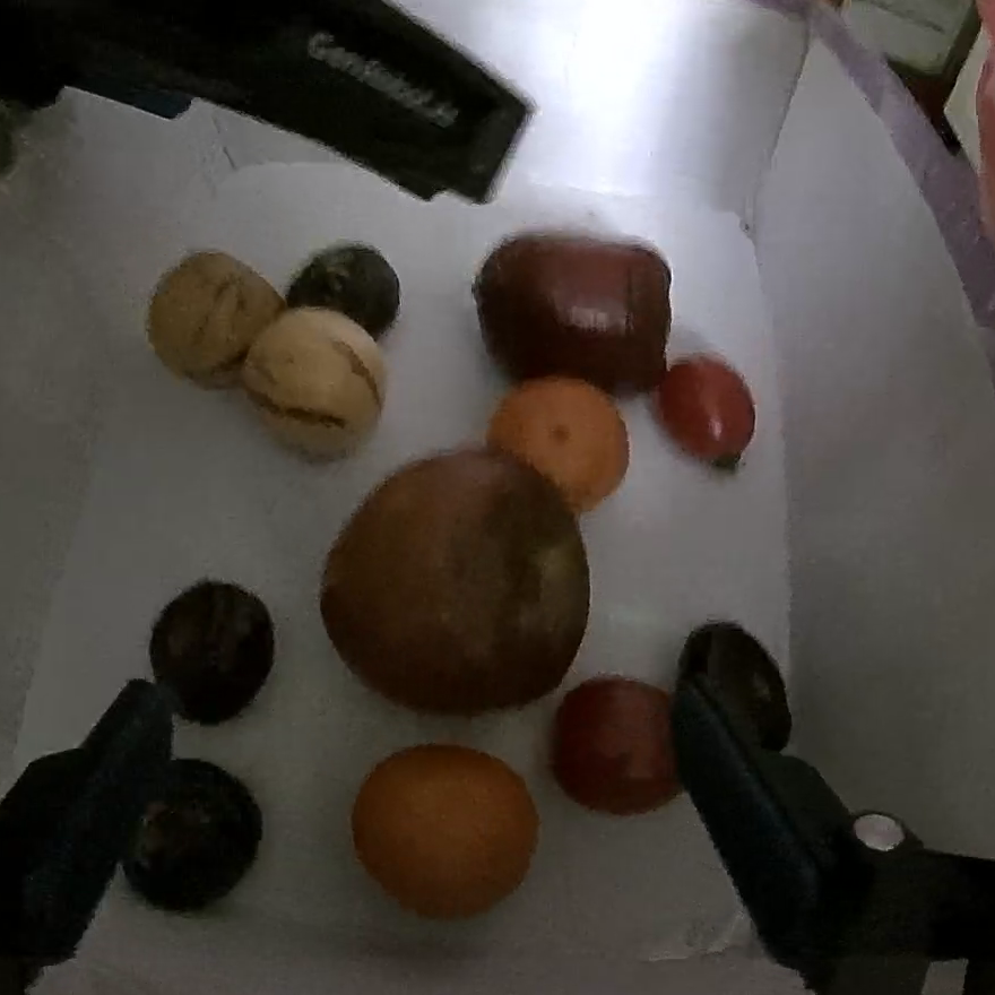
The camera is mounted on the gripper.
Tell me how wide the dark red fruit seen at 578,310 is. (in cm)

5.9

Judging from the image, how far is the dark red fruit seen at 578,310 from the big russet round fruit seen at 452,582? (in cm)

9.1

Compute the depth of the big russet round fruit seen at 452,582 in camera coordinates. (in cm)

14.6

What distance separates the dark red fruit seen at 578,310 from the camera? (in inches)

7.4

